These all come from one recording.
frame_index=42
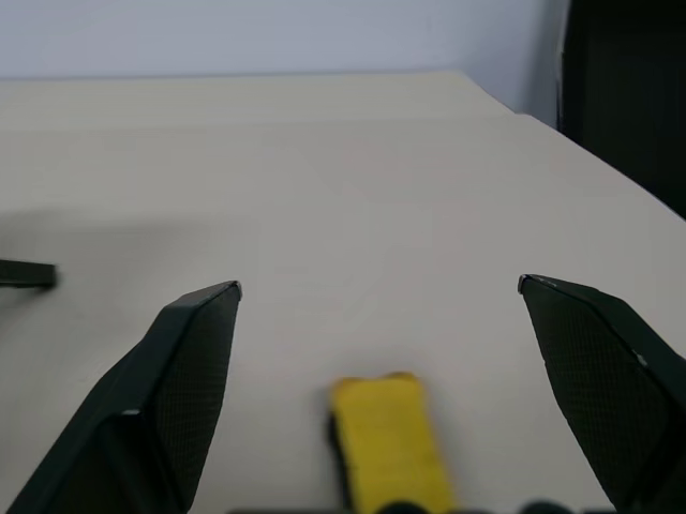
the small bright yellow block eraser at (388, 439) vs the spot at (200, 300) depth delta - 5 centimeters
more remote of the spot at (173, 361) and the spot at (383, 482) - The spot at (383, 482)
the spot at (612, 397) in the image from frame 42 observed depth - 7 centimeters
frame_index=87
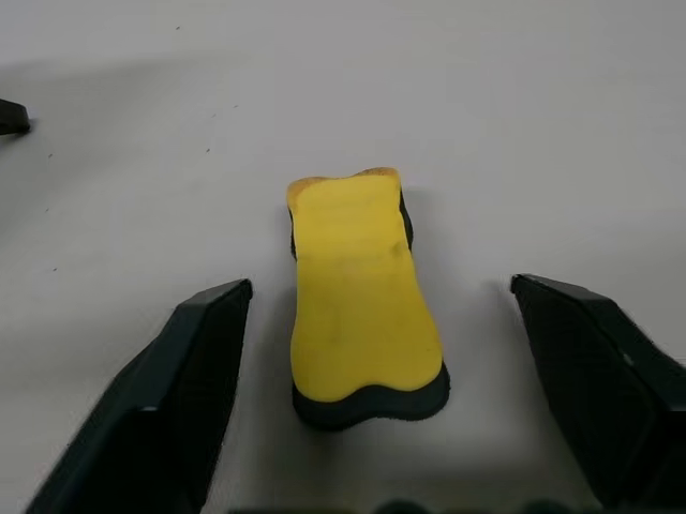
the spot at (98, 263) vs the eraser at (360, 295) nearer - The eraser at (360, 295)
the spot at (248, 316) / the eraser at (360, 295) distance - 4 centimeters
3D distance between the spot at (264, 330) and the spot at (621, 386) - 8 centimeters
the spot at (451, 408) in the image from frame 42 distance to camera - 15 centimeters
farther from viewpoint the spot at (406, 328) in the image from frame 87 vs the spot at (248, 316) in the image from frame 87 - The spot at (248, 316) in the image from frame 87
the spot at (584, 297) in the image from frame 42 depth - 8 centimeters
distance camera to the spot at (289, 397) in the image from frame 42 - 16 centimeters
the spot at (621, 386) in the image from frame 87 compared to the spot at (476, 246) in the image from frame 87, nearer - The spot at (621, 386) in the image from frame 87
